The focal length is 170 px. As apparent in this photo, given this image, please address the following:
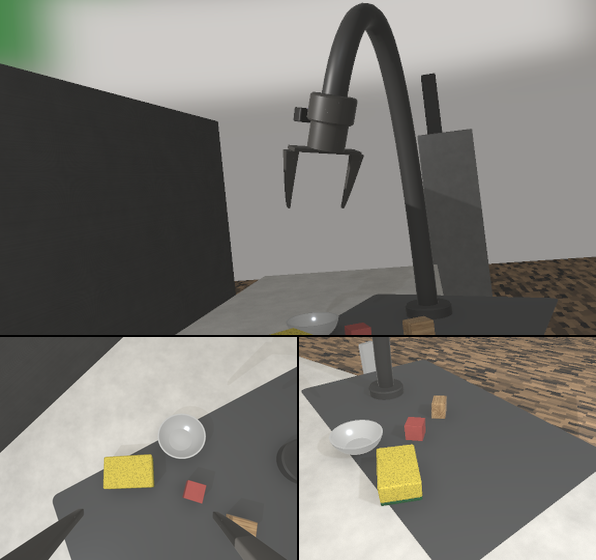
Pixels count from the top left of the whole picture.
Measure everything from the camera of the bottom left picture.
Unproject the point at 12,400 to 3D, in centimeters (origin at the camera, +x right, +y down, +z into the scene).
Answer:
(-37.7, -13.2, 47.9)

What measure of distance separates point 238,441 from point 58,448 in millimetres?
412

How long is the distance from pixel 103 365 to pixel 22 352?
19.1 cm

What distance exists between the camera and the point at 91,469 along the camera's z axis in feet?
1.291

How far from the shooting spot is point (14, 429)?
0.543 meters

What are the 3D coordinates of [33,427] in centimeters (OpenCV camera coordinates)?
(-29.1, -5.3, 43.7)

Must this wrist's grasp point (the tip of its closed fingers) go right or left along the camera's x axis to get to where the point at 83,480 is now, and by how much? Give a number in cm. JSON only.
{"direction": "left", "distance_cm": 14.6}

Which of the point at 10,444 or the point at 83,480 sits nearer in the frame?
the point at 83,480

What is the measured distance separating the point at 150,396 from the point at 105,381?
0.413ft

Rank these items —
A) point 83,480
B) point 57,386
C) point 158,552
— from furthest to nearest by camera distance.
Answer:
point 57,386 > point 83,480 > point 158,552

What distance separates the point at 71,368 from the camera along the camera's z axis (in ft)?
1.799

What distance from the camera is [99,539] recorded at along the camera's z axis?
0.355 meters

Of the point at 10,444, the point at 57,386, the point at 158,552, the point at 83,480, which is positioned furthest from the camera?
the point at 57,386

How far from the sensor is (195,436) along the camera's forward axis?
373 millimetres

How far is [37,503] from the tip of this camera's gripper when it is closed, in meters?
0.367

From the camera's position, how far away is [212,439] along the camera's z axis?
0.377 m

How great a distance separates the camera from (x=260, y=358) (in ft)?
1.351

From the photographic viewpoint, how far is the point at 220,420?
15.18 inches

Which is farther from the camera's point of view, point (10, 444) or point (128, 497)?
point (10, 444)

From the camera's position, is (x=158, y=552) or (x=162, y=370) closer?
(x=158, y=552)

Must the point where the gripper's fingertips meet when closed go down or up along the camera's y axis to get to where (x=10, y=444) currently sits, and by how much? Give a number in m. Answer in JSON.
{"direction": "up", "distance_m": 0.058}

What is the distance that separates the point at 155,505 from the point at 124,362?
0.366 m

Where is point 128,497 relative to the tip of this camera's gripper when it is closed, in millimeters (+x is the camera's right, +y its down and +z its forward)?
(-41, 56, 239)

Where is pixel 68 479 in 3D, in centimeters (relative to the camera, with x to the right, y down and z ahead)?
(-18.3, 7.0, 39.4)

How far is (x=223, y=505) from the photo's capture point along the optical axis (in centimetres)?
34.3

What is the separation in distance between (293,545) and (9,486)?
604 millimetres

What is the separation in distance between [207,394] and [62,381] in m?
0.450
